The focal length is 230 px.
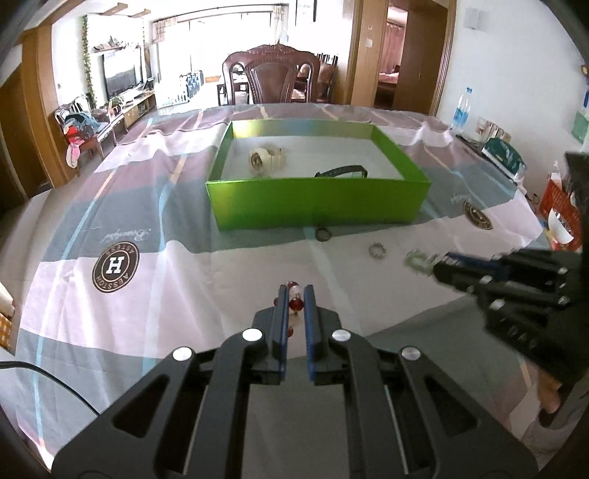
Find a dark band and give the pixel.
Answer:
[342, 171]

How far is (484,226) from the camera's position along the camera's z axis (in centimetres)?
31.4

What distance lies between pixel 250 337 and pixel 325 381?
0.099ft

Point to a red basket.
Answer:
(560,201)

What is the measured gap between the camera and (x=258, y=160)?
347 millimetres

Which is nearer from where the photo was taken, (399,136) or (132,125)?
(399,136)

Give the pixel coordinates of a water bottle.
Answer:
(462, 111)

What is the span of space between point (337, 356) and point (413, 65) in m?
3.63

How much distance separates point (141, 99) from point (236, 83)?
1978mm

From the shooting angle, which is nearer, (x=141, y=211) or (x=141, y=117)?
(x=141, y=211)

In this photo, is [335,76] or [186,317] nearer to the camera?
[186,317]

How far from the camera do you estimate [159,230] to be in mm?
270

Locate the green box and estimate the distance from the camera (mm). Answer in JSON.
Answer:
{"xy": [317, 201], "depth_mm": 256}

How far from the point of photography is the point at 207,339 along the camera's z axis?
17.7 cm

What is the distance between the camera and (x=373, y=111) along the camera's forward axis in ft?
2.39

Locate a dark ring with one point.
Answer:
(323, 233)

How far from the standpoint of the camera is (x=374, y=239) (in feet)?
0.91

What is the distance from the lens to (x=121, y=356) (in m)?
0.15

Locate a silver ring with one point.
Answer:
(376,251)

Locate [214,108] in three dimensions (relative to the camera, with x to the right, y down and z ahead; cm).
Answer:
(-27.6, -42.7, 65.9)

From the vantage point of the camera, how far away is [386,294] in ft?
0.73

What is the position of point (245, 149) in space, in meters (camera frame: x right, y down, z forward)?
(-0.091, -0.155, 0.394)

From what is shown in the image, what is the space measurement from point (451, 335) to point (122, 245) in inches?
16.68
